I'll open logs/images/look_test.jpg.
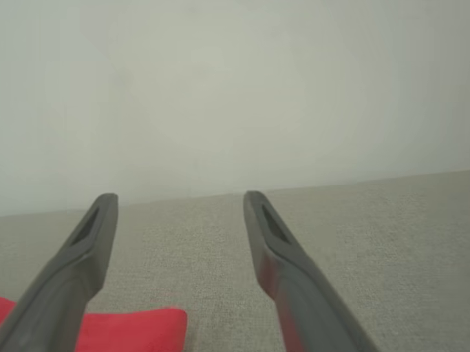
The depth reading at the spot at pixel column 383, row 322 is 0.219 meters.
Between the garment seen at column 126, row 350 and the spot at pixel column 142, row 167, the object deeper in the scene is the spot at pixel column 142, row 167.
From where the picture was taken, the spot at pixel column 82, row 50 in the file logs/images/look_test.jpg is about 0.513 meters away.
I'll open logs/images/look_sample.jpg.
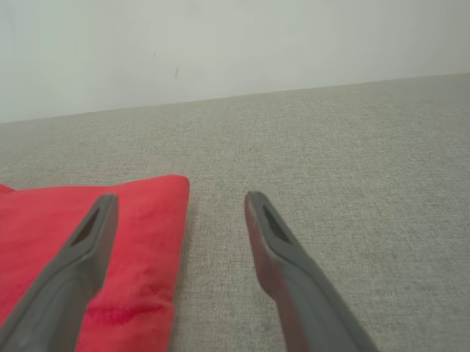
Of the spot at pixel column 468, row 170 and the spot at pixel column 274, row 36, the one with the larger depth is the spot at pixel column 274, row 36.
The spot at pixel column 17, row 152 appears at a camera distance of 0.310 meters.
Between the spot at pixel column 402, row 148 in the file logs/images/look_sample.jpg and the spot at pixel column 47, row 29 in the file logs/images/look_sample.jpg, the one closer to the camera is the spot at pixel column 402, row 148 in the file logs/images/look_sample.jpg.
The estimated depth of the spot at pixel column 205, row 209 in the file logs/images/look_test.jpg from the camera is 0.399 meters.
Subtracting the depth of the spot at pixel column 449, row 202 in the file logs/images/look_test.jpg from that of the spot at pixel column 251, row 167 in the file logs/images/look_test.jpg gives 0.221 meters.
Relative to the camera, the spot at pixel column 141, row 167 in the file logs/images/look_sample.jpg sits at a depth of 0.262 meters.
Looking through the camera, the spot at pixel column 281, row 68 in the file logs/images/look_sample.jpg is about 0.532 meters away.
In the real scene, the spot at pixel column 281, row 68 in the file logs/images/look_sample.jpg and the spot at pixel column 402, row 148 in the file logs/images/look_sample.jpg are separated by 0.320 meters, point to point.
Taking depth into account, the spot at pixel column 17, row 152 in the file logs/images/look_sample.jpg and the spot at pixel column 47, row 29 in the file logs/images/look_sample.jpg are 0.300 meters apart.
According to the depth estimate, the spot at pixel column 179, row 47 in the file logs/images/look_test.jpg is 0.505 meters from the camera.
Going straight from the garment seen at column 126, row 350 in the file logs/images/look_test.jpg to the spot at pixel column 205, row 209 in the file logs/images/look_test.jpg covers 0.231 meters.
